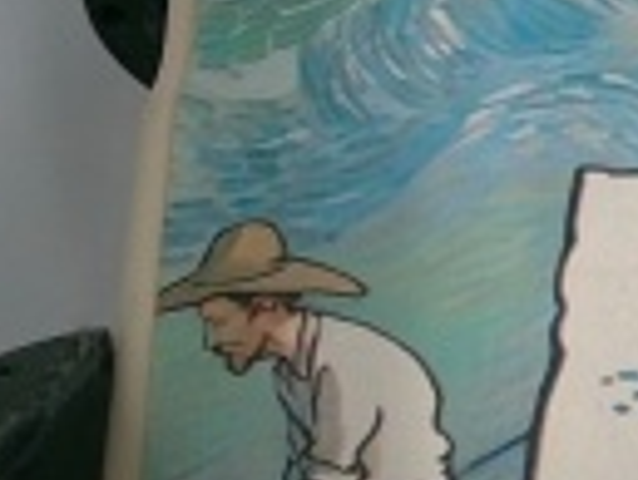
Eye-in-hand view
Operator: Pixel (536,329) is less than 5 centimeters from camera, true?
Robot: No.
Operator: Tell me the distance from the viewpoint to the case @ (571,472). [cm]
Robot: About 7.8 centimeters.
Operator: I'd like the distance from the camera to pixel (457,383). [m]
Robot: About 0.081 meters.
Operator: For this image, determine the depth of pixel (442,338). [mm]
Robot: About 83 millimeters.
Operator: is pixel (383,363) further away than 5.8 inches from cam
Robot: No.
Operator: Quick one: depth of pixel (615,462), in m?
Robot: About 0.077 meters.
